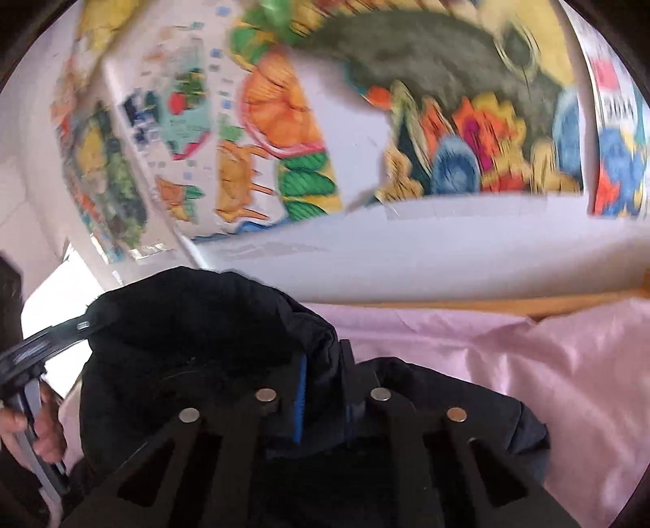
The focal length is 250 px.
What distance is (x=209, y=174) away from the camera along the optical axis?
9.79 inches

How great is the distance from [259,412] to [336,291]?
0.252 metres

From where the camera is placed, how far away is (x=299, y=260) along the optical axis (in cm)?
29.8

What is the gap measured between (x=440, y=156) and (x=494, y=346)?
17.3 centimetres

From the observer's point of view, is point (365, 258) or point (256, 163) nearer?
point (256, 163)

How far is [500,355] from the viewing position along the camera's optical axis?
0.562 ft

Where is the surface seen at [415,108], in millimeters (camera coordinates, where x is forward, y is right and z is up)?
(157, 76, 142)

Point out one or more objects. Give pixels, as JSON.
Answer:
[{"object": "pink sheet", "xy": [561, 366]}]

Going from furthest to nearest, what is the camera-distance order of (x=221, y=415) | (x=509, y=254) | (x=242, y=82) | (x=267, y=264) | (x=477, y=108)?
(x=267, y=264) → (x=509, y=254) → (x=242, y=82) → (x=477, y=108) → (x=221, y=415)

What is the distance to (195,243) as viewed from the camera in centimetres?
32.9

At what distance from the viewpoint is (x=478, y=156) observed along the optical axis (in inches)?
6.50

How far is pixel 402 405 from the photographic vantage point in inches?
2.62

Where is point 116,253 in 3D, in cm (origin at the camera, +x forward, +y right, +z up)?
(44.4, -48.2, 7.1)

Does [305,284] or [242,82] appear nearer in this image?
[242,82]

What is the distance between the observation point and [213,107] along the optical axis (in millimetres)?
195

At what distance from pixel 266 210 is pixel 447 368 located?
0.786ft

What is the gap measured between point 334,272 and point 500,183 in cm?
20.8

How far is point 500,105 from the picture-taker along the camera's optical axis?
0.413ft
